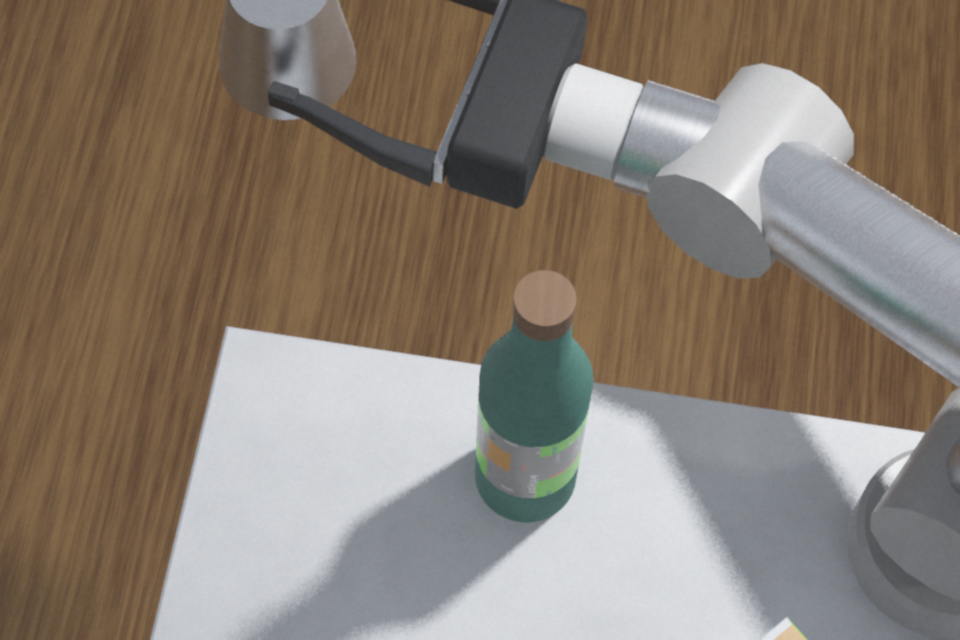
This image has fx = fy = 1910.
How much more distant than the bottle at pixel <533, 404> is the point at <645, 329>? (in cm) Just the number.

117.9

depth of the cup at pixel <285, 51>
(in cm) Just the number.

107.1

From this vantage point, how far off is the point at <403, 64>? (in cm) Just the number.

230.5

